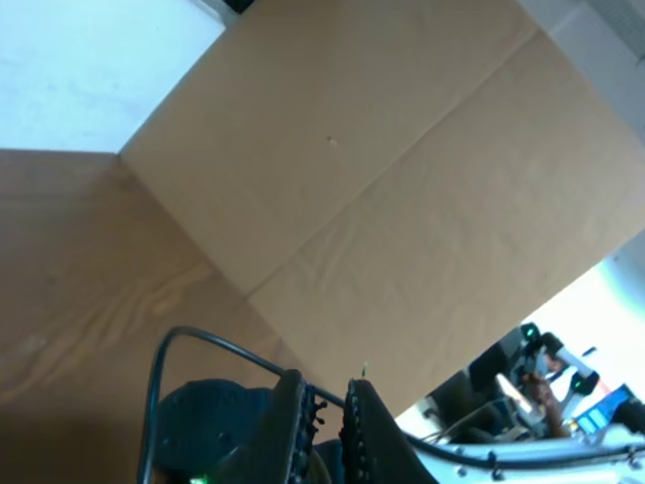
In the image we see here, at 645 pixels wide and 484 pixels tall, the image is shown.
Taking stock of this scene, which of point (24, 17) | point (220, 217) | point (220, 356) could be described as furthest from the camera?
point (220, 217)

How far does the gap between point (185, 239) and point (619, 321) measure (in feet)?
10.436

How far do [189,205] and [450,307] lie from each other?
22.86 inches

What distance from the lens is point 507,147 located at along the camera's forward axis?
827 millimetres

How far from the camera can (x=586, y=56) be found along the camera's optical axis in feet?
8.870

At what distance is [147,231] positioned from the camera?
845 millimetres

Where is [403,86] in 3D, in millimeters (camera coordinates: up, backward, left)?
(290, -834, -152)

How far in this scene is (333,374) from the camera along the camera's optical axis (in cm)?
96.2

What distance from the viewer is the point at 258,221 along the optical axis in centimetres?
93.3

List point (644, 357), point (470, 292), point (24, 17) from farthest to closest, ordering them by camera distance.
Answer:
point (644, 357), point (470, 292), point (24, 17)

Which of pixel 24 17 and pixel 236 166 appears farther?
pixel 236 166

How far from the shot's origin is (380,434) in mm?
68

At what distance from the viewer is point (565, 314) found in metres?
3.095

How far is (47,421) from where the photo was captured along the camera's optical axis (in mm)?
460

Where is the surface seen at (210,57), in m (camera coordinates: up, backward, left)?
(0.363, -0.884, 0.220)

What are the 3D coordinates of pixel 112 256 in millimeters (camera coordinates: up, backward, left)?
(-23, -719, 335)

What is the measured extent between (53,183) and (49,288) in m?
0.234

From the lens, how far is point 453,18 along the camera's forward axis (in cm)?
79.5

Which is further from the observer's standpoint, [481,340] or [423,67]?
[481,340]

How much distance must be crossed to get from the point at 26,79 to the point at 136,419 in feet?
1.601

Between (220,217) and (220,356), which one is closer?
(220,356)

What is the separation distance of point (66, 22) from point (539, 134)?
2.558ft

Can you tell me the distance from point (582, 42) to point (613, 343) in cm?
200.8
